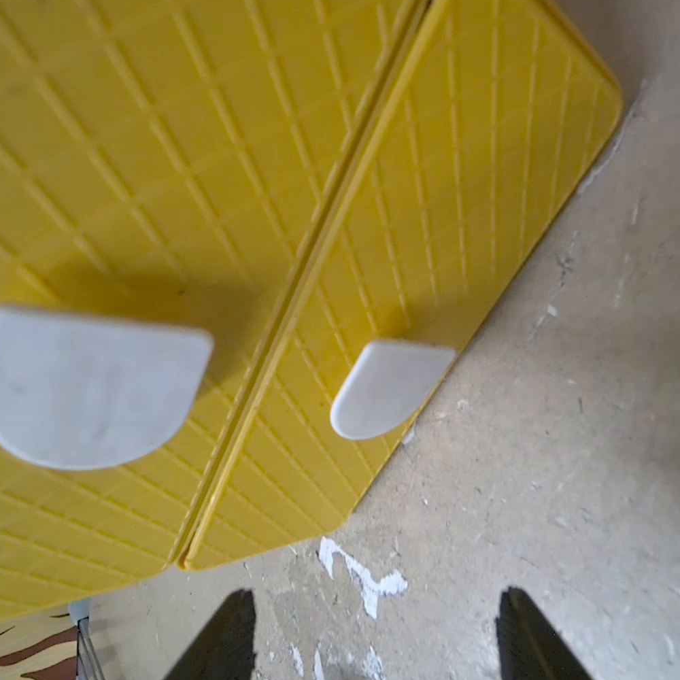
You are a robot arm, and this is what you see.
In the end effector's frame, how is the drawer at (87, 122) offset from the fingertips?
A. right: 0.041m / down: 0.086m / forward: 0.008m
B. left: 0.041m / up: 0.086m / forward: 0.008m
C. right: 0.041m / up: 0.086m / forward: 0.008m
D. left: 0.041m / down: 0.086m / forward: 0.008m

B

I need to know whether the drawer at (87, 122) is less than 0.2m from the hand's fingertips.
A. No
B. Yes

B

